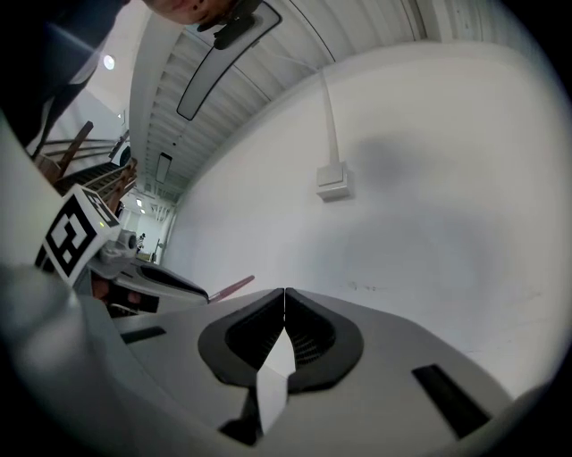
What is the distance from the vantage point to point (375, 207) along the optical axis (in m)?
0.281

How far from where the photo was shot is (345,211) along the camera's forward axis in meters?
0.327

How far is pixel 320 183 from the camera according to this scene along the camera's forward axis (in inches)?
13.52

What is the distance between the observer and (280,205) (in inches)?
19.06

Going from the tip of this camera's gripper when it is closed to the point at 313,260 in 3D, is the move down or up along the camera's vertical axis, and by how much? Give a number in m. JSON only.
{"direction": "down", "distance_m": 0.036}

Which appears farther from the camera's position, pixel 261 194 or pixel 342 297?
pixel 261 194

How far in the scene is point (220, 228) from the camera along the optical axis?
29.95 inches

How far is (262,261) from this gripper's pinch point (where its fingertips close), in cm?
36.9

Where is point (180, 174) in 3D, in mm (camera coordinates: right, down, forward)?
(-2403, -1211, 2571)

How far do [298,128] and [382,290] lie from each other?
708 millimetres

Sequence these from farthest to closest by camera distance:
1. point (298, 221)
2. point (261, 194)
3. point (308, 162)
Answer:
point (261, 194) → point (308, 162) → point (298, 221)

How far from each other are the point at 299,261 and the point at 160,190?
4.739 m

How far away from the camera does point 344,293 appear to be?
0.274 meters

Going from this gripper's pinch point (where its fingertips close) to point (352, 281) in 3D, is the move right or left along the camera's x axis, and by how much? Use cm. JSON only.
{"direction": "right", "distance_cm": 15.8}

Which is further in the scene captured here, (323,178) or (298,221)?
(298,221)

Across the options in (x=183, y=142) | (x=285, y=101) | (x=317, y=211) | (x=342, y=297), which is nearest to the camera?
(x=342, y=297)

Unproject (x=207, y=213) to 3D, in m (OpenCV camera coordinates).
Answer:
(-0.620, -0.104, 1.003)

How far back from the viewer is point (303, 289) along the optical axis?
339mm

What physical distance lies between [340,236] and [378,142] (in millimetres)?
300

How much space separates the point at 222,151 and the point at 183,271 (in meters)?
1.416

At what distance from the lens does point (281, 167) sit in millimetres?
547

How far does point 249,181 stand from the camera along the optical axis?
690mm

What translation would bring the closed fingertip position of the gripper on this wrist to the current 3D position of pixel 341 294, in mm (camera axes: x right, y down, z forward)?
(138, 102, 170)

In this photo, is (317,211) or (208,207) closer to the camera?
(317,211)

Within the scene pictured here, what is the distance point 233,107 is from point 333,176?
1.606 meters

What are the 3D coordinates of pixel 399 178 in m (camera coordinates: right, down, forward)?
(0.275, -0.117, 0.257)

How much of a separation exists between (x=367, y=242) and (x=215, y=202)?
0.998 m
